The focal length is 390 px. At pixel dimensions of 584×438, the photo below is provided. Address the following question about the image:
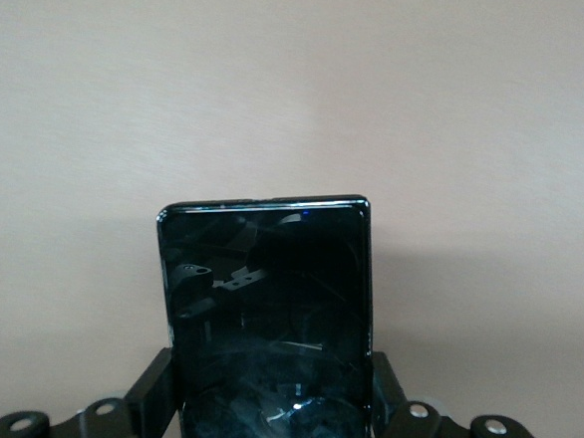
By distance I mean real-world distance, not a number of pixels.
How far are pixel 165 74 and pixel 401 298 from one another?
17.6cm

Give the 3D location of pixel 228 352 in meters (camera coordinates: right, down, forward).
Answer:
(-0.021, 0.045, 0.130)

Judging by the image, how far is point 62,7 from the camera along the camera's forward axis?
19.8 cm

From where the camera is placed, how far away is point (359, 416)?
5.12 inches

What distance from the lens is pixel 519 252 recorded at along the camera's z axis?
21.8 cm

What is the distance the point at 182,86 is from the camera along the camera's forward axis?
20.3cm

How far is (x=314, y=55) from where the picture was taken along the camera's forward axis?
0.206 m

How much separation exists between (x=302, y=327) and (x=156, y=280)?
0.111 meters

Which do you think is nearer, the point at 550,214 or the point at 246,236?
the point at 246,236

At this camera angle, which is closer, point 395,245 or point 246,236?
point 246,236

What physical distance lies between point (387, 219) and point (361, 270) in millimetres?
97

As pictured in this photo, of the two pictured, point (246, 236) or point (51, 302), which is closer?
point (246, 236)

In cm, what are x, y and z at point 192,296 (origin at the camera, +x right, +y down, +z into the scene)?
(-3.3, 2.6, 12.8)

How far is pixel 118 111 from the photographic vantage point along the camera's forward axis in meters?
0.202

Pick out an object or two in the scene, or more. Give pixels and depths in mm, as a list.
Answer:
- long black phone (265, 306): 126 mm

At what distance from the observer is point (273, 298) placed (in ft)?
0.412

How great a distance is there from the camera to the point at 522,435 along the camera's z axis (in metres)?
0.096

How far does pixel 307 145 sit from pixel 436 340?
0.132m
